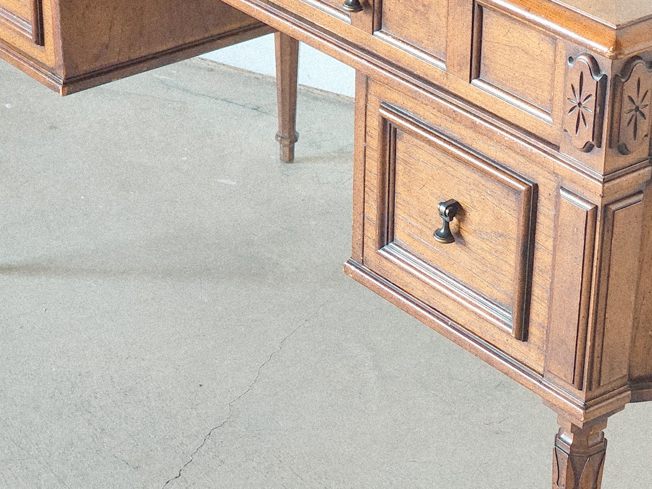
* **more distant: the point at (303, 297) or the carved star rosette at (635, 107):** The point at (303, 297)
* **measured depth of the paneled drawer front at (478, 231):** 219 centimetres
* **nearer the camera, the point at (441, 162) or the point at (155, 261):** The point at (441, 162)
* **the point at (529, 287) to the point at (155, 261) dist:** 121 centimetres
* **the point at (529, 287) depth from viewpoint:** 214 centimetres
